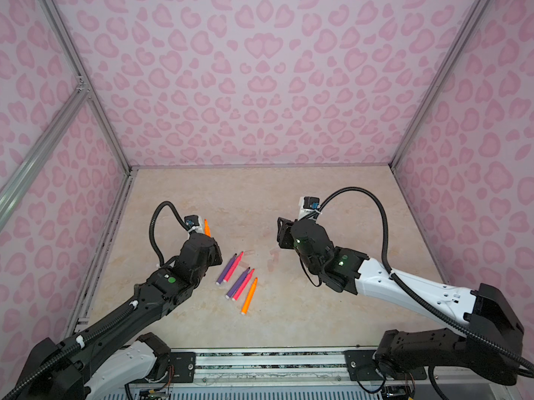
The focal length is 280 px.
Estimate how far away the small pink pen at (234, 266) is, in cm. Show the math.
Actual size: about 11.6 cm
Opposite edges: (224, 281), (244, 252)
Apparent size = sqrt((244 - 224)^2 + (281 - 252)^2) = 35 px
Depth = focal length * actual size / apparent size = 280 * 11.6 / 35 = 92.8 cm
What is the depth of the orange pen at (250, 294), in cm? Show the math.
Actual size: about 11.8 cm
Opposite edges: (243, 313), (257, 276)
Apparent size = sqrt((257 - 243)^2 + (313 - 276)^2) = 40 px
Depth = focal length * actual size / apparent size = 280 * 11.8 / 40 = 82.6 cm
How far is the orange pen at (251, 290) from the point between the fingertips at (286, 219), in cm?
26.1
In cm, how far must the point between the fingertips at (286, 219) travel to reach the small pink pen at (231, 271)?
27.2
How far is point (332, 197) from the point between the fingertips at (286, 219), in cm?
17.7
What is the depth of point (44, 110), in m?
0.79
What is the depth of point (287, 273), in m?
0.92
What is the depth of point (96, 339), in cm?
45.0
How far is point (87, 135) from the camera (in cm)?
98.9
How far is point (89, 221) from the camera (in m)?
1.01
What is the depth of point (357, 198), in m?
1.12
